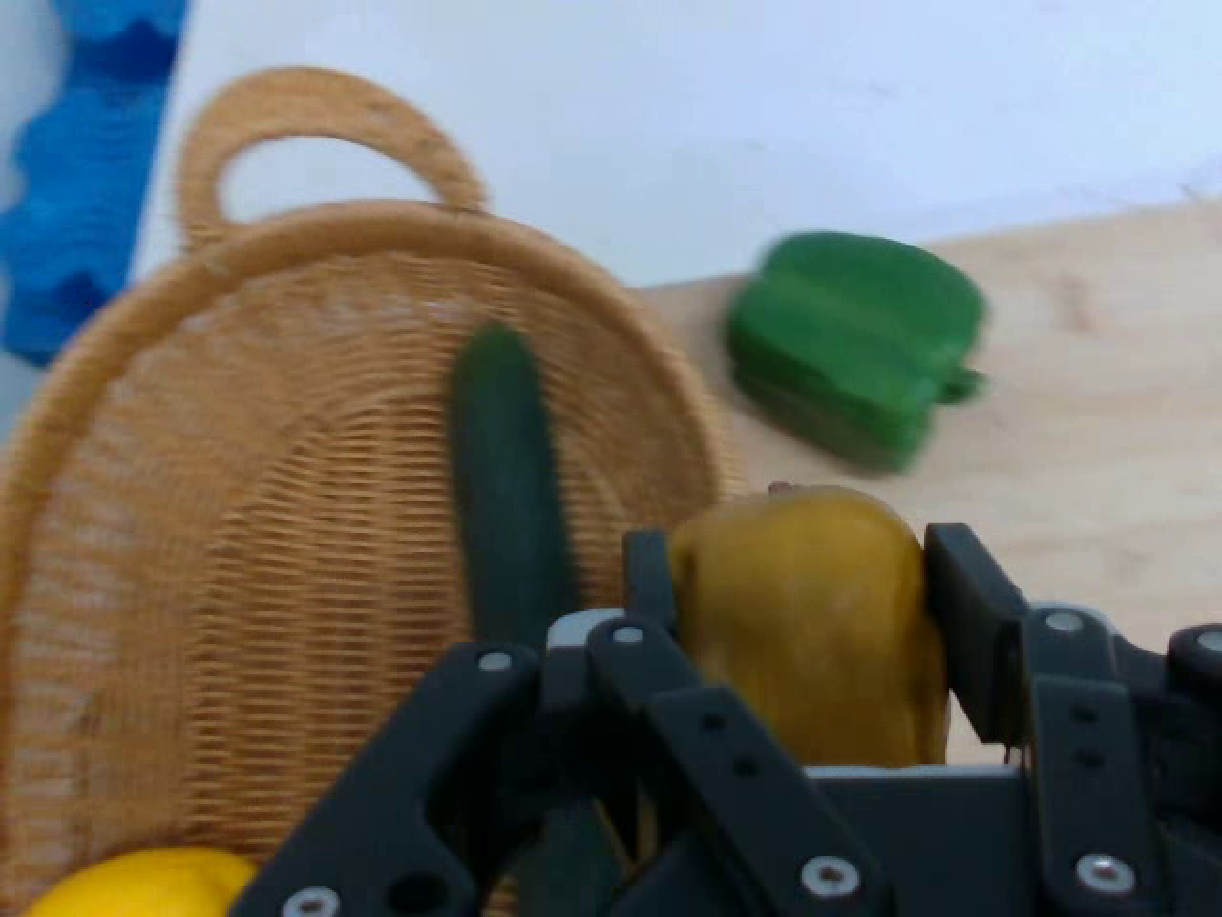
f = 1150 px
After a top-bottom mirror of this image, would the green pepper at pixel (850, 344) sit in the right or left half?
Right
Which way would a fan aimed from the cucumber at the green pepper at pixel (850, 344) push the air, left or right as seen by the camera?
Right
